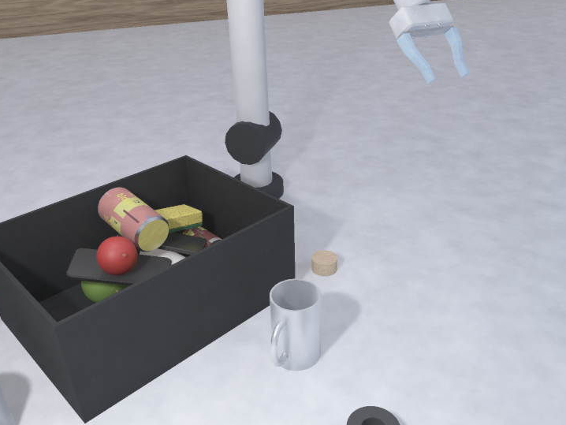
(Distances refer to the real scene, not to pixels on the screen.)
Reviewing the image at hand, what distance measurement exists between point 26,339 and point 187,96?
128.3 cm

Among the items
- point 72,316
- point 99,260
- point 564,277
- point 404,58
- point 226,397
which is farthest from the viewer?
point 404,58

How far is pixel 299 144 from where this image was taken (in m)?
1.531

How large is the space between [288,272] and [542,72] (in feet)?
5.465

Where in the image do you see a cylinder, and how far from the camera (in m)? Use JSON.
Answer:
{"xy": [324, 262], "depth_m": 0.983}

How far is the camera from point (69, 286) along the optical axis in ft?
3.205

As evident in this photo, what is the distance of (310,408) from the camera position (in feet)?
2.404

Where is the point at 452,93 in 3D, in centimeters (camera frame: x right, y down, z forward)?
(60.1, -42.1, 189.6)

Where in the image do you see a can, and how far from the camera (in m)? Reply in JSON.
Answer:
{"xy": [133, 219], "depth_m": 0.871}

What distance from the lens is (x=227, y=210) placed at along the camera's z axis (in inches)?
40.12

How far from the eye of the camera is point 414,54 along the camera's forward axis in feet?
3.196

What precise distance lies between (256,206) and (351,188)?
41.0 centimetres

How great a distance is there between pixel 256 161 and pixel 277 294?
44.8cm

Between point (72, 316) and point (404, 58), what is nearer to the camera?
point (72, 316)

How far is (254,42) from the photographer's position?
1.073 meters

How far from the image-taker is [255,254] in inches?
33.44

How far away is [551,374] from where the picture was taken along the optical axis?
30.33 inches

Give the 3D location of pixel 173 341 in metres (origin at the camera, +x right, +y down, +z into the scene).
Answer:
(-0.159, 0.188, 0.788)

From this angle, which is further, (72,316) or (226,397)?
(226,397)

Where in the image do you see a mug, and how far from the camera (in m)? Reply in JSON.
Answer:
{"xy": [296, 324], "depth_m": 0.748}
